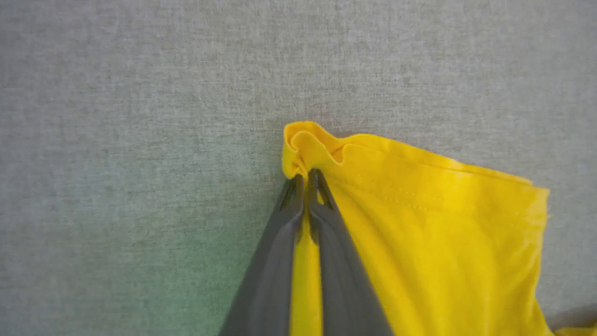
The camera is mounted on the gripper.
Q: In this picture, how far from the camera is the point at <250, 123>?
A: 0.111 meters
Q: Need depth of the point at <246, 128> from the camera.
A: 0.111 meters
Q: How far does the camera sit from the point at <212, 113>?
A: 0.108 meters
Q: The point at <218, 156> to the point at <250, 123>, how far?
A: 0.022 meters
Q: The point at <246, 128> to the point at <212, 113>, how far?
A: 0.017 meters
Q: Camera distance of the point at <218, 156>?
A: 0.108 meters
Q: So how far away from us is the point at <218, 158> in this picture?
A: 0.108 meters
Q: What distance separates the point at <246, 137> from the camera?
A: 0.110 meters
